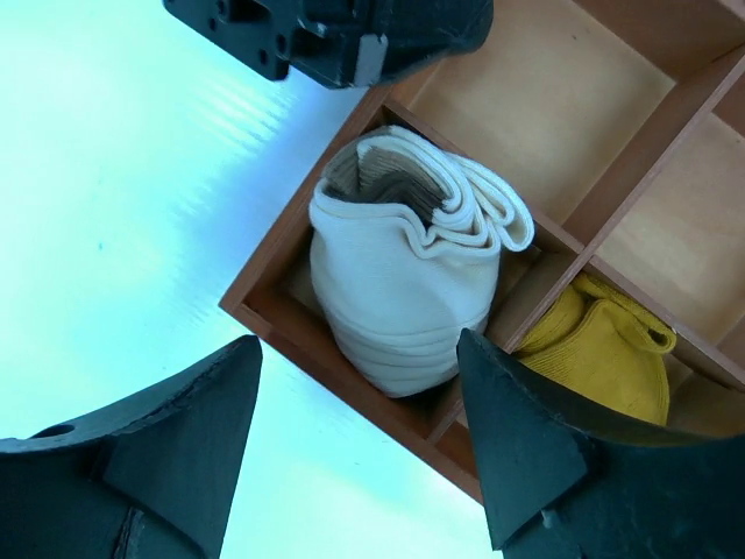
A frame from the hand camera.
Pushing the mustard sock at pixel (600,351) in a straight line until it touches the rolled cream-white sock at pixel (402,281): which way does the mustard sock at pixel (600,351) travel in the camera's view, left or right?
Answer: left
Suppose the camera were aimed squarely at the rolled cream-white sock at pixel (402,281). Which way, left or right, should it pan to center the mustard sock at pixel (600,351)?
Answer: right
